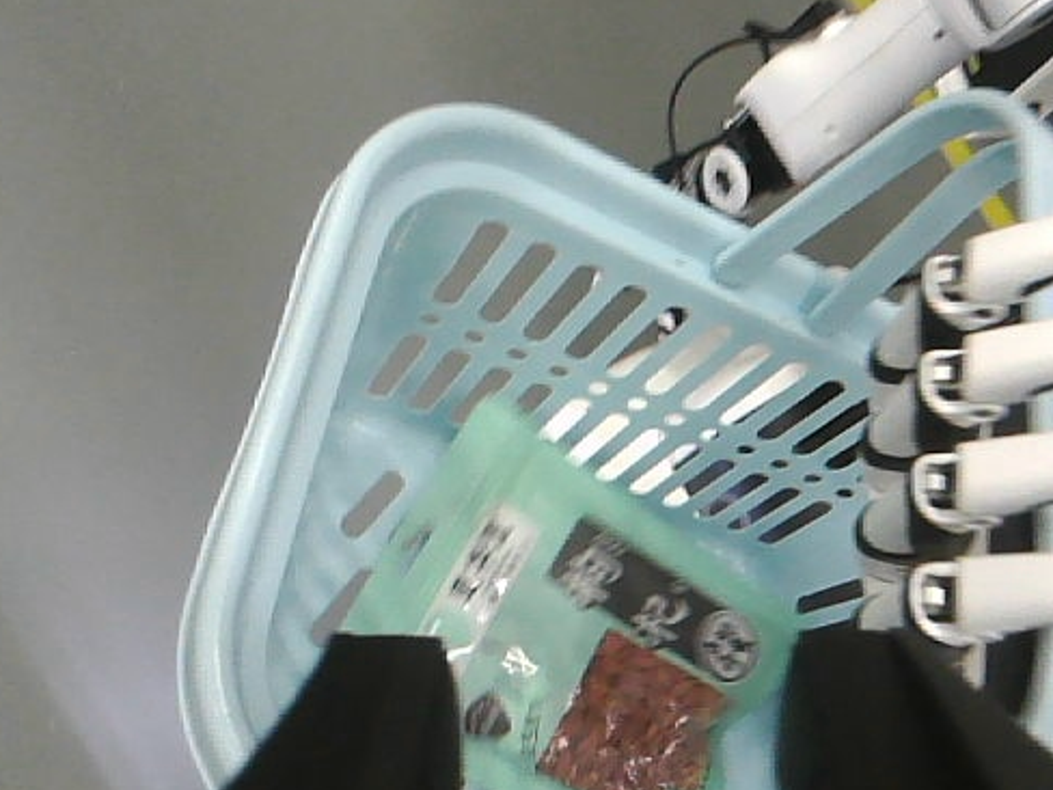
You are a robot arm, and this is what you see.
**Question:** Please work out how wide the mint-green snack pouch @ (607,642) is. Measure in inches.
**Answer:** ~6.7 inches

